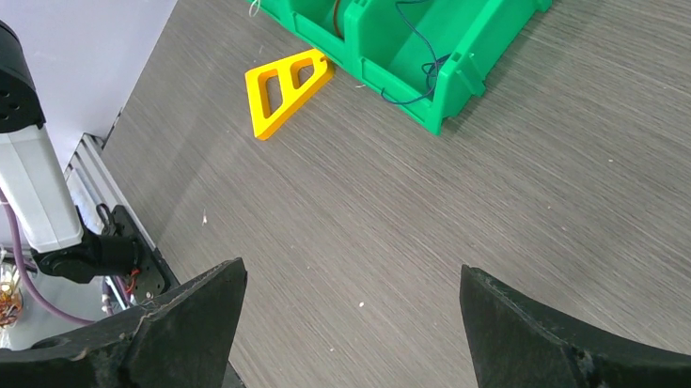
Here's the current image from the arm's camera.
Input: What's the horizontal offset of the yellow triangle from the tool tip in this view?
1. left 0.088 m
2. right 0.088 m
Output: 1
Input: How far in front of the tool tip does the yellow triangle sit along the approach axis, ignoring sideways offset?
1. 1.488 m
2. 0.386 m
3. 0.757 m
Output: 2
